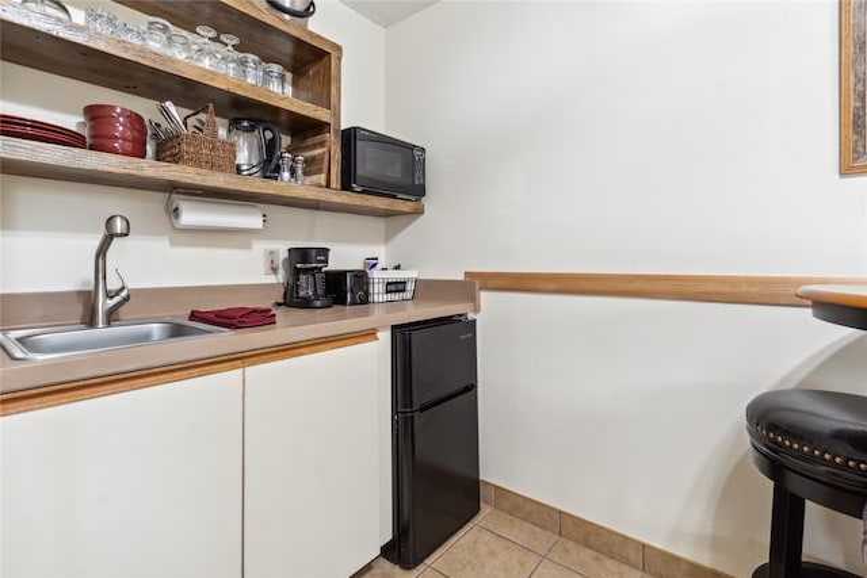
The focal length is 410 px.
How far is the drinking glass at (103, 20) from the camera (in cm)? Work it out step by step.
Edge pixels: (84, 17), (119, 24)
Real size ≈ 10.3 cm
Size in the image = sqrt((119 - 84)^2 + (24 - 17)^2) = 36 px
Depth = focal length * real size / size in the image = 410 * 10.3 / 36 = 117.3 cm
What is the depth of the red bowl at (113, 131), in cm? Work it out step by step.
Edge pixels: (86, 128), (146, 133)
Real size ≈ 17.4 cm
Size in the image = sqrt((146 - 86)^2 + (133 - 128)^2) = 60 px
Depth = focal length * real size / size in the image = 410 * 17.4 / 60 = 118.9 cm
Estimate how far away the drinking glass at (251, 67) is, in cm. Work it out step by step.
Edge pixels: (250, 53), (250, 83)
Real size ≈ 11.4 cm
Size in the image = 83 - 53 = 30 px
Depth = focal length * real size / size in the image = 410 * 11.4 / 30 = 155.8 cm
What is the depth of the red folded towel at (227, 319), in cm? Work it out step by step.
Edge pixels: (187, 317), (276, 317)
Real size ≈ 27.6 cm
Size in the image = 276 - 187 = 89 px
Depth = focal length * real size / size in the image = 410 * 27.6 / 89 = 127.1 cm
